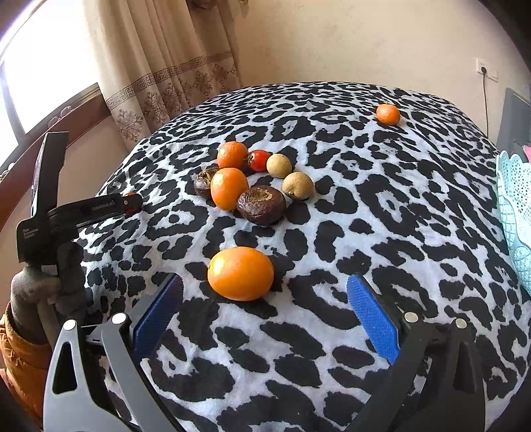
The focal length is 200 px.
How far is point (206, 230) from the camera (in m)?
0.191
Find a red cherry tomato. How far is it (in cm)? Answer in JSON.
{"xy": [257, 159], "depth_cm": 22.4}
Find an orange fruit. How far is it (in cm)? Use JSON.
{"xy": [240, 273], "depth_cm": 12.1}
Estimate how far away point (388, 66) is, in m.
0.681
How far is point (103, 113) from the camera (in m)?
0.536
